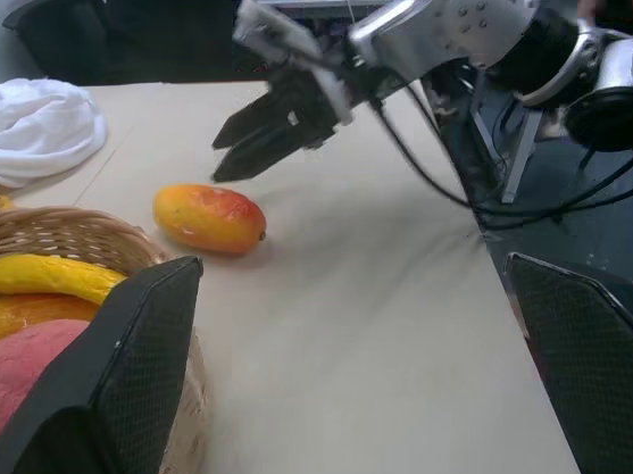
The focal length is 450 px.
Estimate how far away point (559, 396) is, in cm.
8.1
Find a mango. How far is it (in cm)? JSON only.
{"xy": [202, 217], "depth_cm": 35.8}
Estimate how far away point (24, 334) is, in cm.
22.0
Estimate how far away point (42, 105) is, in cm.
49.6
